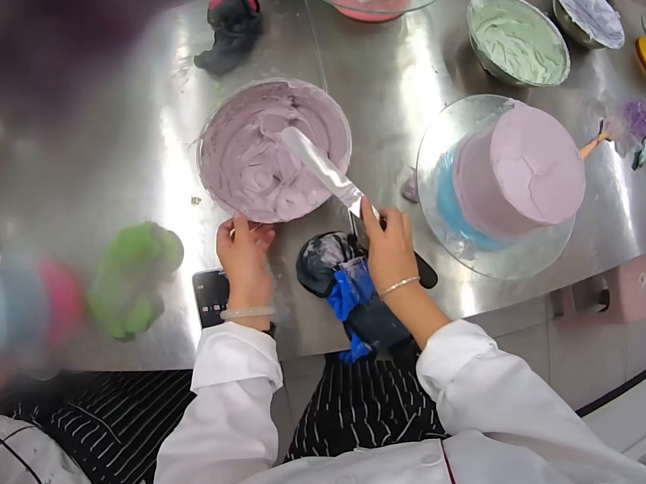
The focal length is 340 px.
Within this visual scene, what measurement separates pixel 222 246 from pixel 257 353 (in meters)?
0.152

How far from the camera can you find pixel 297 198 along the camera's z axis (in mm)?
488

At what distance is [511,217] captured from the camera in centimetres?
45.8

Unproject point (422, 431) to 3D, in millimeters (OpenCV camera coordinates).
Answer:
(147, 285, 439)

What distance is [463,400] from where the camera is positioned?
337 millimetres

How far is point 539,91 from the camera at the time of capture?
59.2 centimetres

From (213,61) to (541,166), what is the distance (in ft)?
1.871

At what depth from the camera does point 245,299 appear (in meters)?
0.405

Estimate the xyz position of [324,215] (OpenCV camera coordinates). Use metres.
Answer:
(0.002, -0.045, 0.587)

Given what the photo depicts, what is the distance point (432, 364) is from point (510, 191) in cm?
22.6

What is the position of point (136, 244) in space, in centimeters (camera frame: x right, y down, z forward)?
(-34.0, 0.7, 55.8)

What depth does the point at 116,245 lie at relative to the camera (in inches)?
21.88

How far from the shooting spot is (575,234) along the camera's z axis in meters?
0.548

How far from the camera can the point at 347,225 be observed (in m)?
0.567

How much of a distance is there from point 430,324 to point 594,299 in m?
1.481

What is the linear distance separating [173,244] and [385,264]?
1.197ft

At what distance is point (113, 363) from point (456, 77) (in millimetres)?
934

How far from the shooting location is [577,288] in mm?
1180
